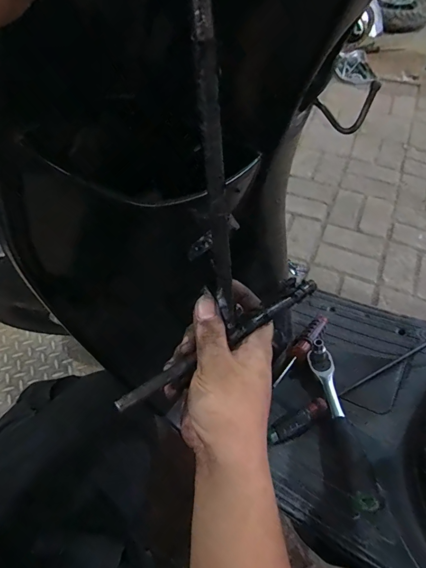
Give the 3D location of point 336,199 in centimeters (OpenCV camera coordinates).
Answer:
(45.7, -30.8, 136.2)

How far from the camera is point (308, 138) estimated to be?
159.7cm

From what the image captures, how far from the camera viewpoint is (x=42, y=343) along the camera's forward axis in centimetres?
97.7

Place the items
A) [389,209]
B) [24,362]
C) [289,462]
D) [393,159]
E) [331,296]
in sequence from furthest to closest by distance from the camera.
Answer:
[393,159], [389,209], [24,362], [331,296], [289,462]

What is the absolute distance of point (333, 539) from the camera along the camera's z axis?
43.8cm

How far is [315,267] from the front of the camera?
115.1 cm

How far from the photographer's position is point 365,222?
129.2 cm

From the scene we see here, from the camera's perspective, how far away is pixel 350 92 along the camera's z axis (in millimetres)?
1778

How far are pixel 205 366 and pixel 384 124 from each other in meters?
1.772

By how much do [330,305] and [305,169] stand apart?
0.895m

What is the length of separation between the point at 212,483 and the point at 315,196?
1.270 m

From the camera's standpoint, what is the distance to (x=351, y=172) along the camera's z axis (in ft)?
4.830

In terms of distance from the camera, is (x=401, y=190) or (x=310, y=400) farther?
(x=401, y=190)

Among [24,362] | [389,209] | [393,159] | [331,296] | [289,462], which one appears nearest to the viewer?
[289,462]

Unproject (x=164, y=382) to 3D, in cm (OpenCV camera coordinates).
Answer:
(-3.5, 7.2, 25.9)

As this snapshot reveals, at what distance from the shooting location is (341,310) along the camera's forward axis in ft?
2.275

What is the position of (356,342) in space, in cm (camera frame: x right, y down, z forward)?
(25.5, 10.5, 64.0)

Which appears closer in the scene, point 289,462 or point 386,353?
point 289,462

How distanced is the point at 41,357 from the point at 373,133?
158.1cm

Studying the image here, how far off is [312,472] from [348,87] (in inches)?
73.04

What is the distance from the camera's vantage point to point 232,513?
9.34 inches

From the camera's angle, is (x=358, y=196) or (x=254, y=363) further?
(x=358, y=196)

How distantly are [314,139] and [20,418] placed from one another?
154.6cm
